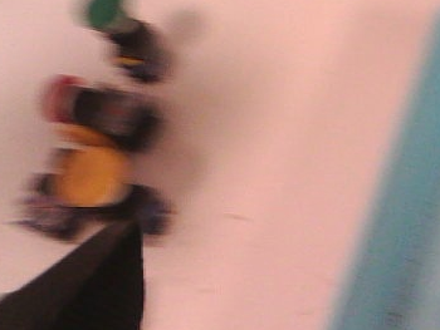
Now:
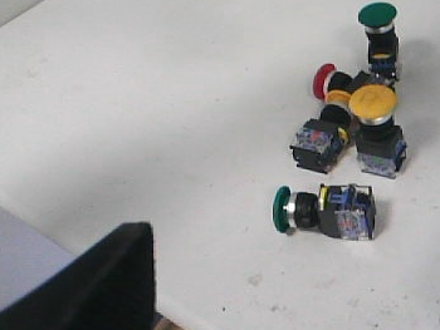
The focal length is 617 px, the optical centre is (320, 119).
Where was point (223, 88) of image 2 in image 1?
out of view
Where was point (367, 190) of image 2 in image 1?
hidden
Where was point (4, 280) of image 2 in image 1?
out of view
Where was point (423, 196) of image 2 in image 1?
[189, 274]
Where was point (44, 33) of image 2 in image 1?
out of view
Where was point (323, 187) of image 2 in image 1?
hidden
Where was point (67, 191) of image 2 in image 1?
out of view
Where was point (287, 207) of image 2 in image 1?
out of view
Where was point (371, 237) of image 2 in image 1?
out of view
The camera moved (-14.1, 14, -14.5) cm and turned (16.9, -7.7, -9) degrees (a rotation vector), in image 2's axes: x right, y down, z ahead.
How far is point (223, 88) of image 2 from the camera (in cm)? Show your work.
Same point in image 1: out of view, so can't triangulate
Depth ≈ 68.2 cm
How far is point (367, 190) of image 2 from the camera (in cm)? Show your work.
Same point in image 1: hidden, so can't triangulate
Depth ≈ 48.1 cm
